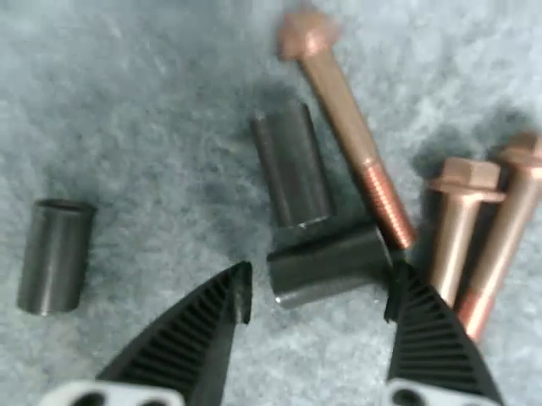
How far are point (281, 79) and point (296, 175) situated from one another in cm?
3.3

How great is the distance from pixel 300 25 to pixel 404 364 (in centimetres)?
8.7

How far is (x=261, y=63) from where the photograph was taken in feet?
0.38

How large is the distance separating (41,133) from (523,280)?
15.8 centimetres

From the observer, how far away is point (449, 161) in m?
0.10

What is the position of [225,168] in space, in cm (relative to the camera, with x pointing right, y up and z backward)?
(-1.7, 1.1, -12.1)

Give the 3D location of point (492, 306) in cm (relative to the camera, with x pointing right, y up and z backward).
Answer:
(6.4, -3.1, -11.6)

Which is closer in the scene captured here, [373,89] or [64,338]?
[373,89]

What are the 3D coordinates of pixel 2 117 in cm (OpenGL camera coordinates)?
(-9.2, 2.8, -12.6)

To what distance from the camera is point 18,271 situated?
0.13 m

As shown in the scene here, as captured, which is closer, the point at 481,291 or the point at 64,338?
the point at 481,291

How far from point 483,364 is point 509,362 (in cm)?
4.9

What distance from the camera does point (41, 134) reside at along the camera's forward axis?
126mm

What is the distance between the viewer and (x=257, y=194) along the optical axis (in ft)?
0.40

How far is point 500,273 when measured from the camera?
4.20 inches

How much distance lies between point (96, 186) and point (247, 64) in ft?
0.21

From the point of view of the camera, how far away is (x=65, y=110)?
0.408 feet

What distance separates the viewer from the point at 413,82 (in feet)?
0.37

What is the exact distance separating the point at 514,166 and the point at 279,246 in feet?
0.23

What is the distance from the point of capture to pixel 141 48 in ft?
0.39
